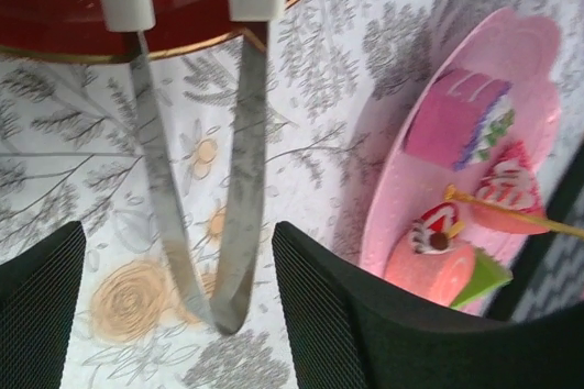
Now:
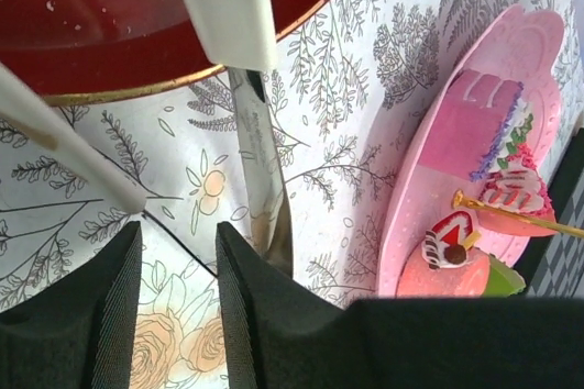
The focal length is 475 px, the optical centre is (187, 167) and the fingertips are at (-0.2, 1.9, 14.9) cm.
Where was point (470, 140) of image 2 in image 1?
[452, 131]
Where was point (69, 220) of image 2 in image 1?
[77, 169]
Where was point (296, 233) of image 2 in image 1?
[283, 206]
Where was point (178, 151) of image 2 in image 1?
[174, 119]
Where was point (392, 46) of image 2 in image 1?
[383, 41]
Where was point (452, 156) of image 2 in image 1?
[435, 146]
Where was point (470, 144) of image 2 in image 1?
[452, 135]
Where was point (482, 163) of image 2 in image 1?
[463, 153]
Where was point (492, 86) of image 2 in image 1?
[479, 83]
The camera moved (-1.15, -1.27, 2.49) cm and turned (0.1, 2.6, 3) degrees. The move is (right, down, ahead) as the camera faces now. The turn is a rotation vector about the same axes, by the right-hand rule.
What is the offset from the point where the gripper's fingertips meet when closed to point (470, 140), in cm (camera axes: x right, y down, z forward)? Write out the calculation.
In image 1: (452, 131)
Lens distortion: small
Corrected for the turn = (452, 131) rotated by (-0.1, -2.6, -3) degrees = (422, 120)
Disparity in x = 422 - 470 = -48 px
Pixels from centre = 422 - 187 = 235 px
Depth = (focal length × move right - pixels from centre × move ahead) / disparity = (475 × (-1.15) - 235 × 2.49) / (-48) = (-546.25 - 585.15) / (-48) = -1131.4 / (-48) = 23.6 cm
Right of the camera ≈ 14.3 cm
Down from the camera ≈ -1.4 cm
Offset = (right, down, depth) - fingertips = (14.3, -1.4, 23.6) - (-0.2, 1.9, 14.9) = (14.5, -3.3, 8.7) cm
Would the fingertips close on that exact spot? no
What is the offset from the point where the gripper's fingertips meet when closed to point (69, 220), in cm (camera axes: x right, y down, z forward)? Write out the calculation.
In image 1: (77, 169)
Lens distortion: small
Corrected for the turn = (77, 169) rotated by (-0.1, -2.6, -3) degrees = (54, 176)
Disparity in y = 176 - 220 = -44 px
Pixels from centre = 176 - 167 = 9 px
Depth = (focal length × move down - pixels from centre × move ahead) / disparity = (475 × (-1.27) - 9 × 2.49) / (-44) = (-603.25 - 22.41) / (-44) = -625.66 / (-44) = 14.2 cm
Right of the camera = (x - centre x) × depth / focal length = (69 - 187) × 14.2 / 475 = -3.5 cm
Down from the camera = (y - centre y) × depth / focal length = (220 - 167) × 14.2 / 475 = 1.6 cm
Offset = (right, down, depth) - fingertips = (-3.5, 1.6, 14.2) - (-0.2, 1.9, 14.9) = (-3.3, -0.3, -0.7) cm
Would the fingertips close on that exact spot? maybe
